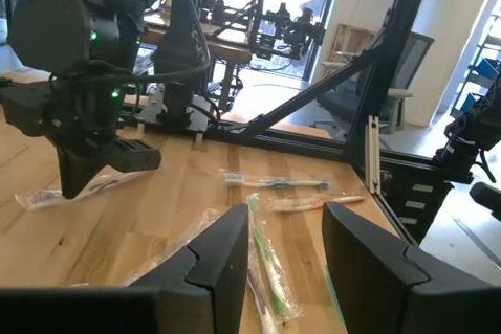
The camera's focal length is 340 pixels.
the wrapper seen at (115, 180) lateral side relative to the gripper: Left.
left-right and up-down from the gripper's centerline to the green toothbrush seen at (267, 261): 0.0 centimetres left, 18.5 centimetres down.
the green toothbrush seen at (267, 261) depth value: 37.3 centimetres.
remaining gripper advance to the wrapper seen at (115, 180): 31.9 centimetres.
